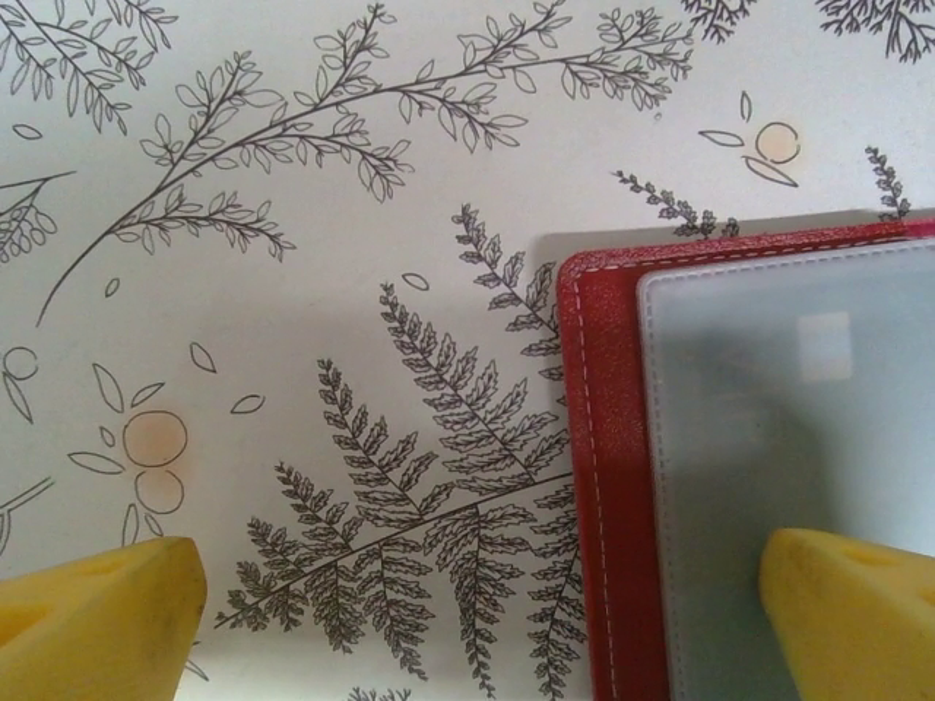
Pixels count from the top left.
To bring the tool in line with the small red leather-like folding wallet, nudge it right.
In my own camera frame, to point at the small red leather-like folding wallet I have to go up.
